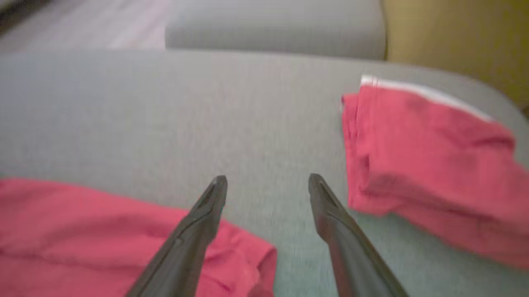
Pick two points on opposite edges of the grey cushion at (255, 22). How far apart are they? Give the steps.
Physical span ≈ 51.7 cm
Opposite edges: (170, 18), (384, 30)
Span in the image = sqrt((384 - 170)^2 + (30 - 18)^2) = 214 px
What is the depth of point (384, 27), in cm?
45.6
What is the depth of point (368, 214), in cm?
18.0
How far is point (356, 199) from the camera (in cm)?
16.3
